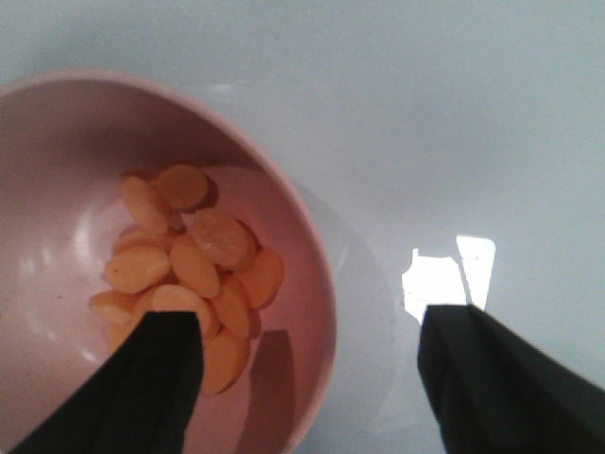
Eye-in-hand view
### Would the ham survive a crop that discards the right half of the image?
Yes.

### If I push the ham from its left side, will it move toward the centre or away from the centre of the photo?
Toward the centre.

